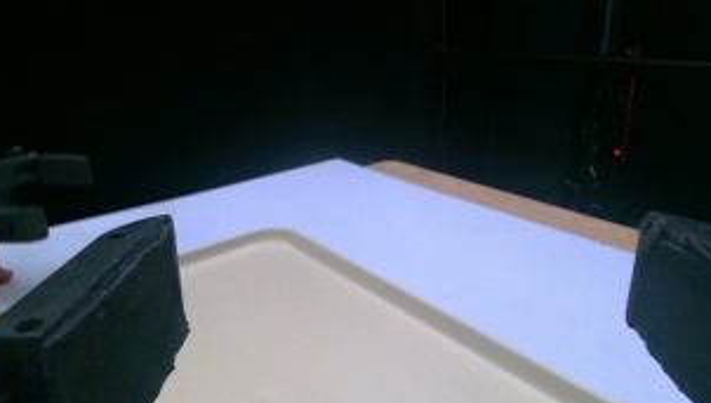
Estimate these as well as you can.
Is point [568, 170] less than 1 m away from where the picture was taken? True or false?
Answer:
false
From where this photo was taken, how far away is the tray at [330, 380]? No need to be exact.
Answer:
0.3 m
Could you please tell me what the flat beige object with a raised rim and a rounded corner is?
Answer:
It looks like a shallow tray.
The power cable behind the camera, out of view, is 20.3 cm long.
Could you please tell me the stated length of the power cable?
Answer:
20.3 cm
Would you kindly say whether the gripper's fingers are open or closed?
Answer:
They are open.
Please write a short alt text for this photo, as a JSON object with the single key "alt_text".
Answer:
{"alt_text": "A beige tray on a white surface, seen between two dark gripper fingers against a dark background."}
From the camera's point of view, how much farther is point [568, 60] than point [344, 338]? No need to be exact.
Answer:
0.9 m
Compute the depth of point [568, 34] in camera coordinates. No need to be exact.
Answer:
1.4 m
